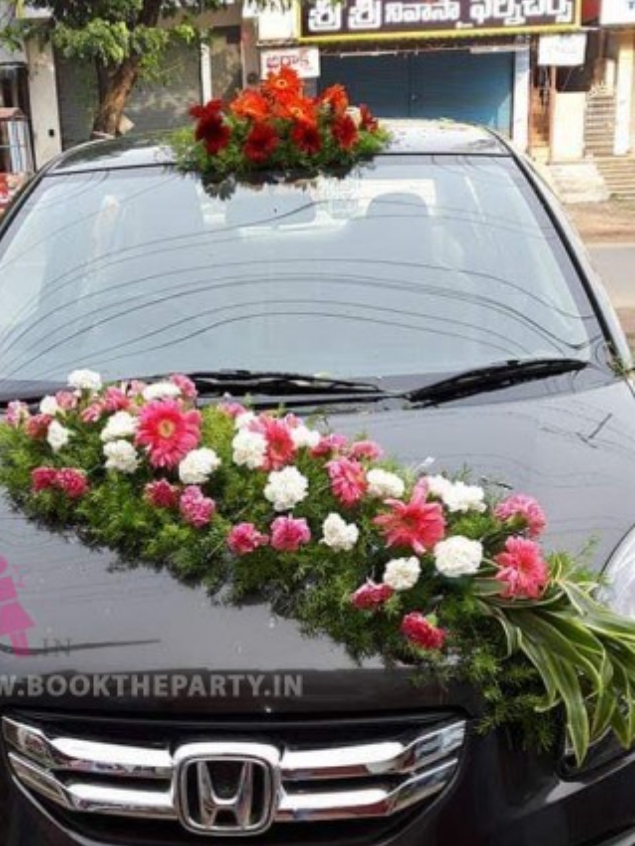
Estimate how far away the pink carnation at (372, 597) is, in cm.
187.1
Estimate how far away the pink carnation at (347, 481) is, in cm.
205.1
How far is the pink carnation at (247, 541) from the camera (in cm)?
197.5
